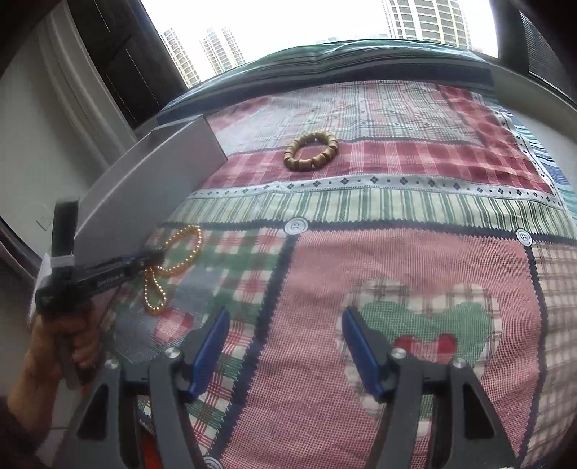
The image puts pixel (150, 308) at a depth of 22 cm.
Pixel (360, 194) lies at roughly 22 cm from the camera.
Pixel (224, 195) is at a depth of 30 cm.
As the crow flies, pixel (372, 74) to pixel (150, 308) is 68 cm.
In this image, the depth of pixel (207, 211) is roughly 29 cm.
